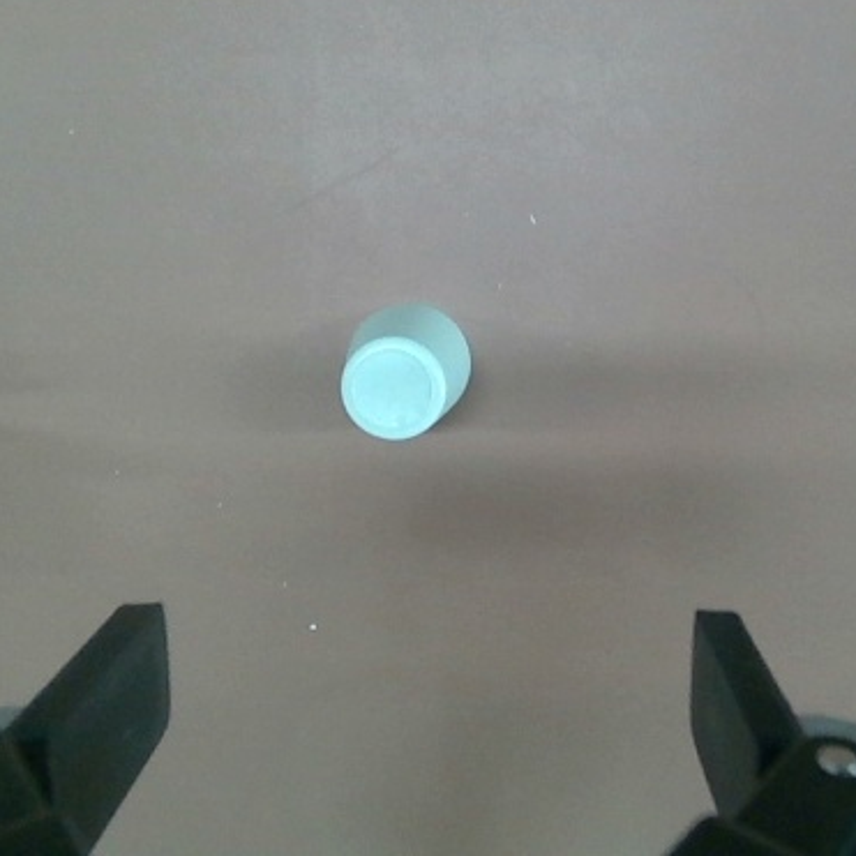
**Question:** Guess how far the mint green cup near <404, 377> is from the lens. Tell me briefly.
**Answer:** Close to 47.1 cm.

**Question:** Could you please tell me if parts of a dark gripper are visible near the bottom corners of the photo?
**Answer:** Yes, dark gripper fingers are visible at both bottom corners.

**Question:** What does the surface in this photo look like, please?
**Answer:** A plain, flat, greyish-brown surface

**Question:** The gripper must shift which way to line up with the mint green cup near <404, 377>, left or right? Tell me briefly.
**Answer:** Should be left.

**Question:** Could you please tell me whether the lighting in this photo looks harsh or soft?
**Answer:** The lighting looks soft and somewhat dim, with only faint, blurred shadows.

